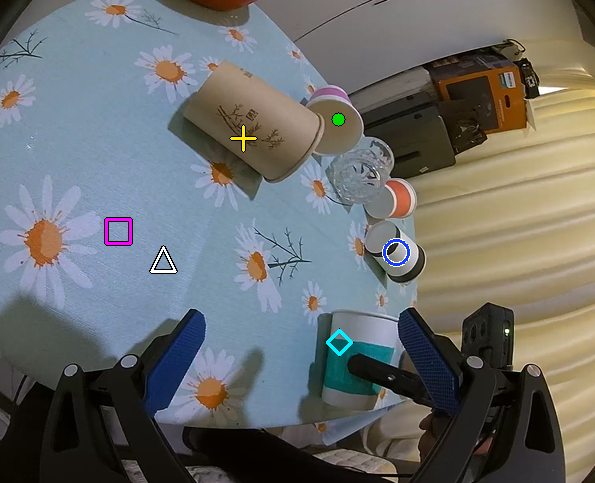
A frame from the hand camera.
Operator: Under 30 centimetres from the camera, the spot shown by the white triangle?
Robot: yes
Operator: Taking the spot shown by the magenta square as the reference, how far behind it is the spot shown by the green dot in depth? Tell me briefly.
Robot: 13 centimetres, approximately.
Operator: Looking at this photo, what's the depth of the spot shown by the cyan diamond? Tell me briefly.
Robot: Maybe 20 centimetres.
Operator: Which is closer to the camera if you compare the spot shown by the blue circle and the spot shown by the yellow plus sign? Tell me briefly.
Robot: the spot shown by the yellow plus sign
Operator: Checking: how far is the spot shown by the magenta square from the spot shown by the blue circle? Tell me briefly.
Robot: Somewhere around 32 centimetres.
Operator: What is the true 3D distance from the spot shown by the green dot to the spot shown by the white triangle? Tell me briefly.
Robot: ~22 centimetres
